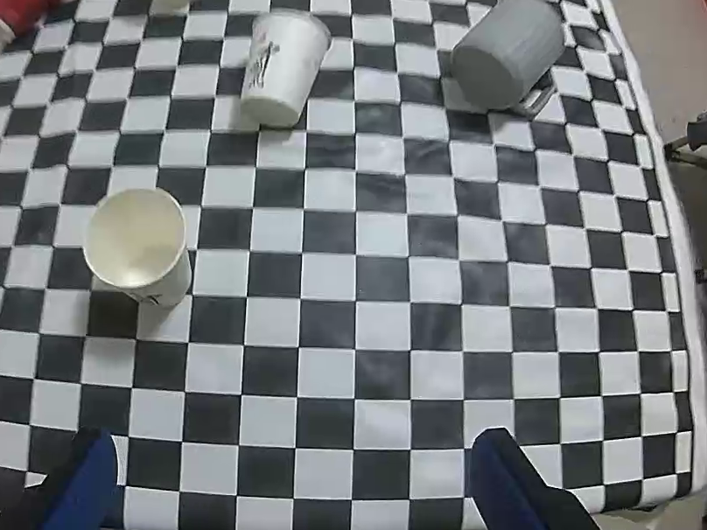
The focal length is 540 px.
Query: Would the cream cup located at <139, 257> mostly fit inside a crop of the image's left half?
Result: Yes.
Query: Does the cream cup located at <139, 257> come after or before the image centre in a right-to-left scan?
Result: After.
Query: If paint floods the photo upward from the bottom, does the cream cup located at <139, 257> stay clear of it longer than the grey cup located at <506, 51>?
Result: No.
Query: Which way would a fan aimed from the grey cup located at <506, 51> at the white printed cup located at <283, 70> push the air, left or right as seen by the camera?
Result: Left.
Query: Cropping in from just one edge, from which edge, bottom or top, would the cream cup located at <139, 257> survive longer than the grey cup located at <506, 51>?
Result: Top.
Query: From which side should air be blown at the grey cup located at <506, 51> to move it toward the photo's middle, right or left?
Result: Right.
